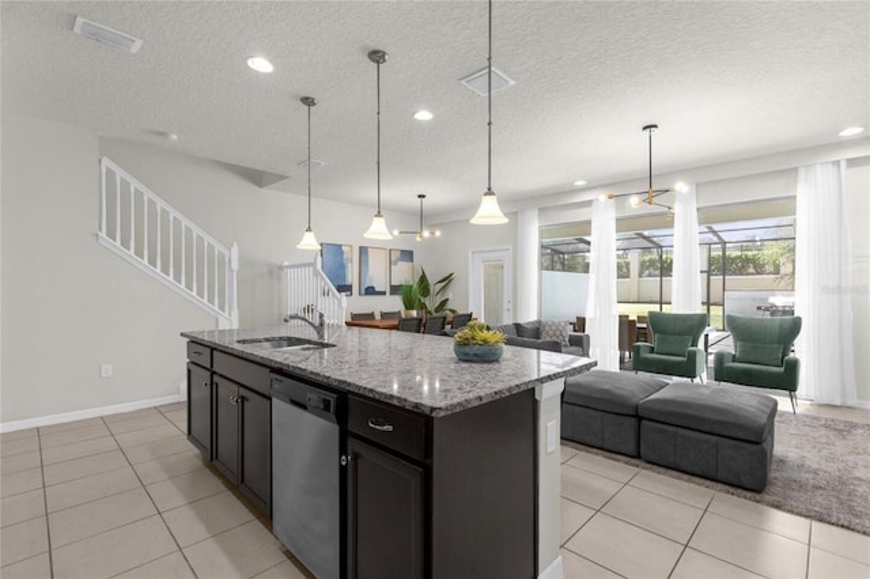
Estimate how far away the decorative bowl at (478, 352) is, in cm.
189.5
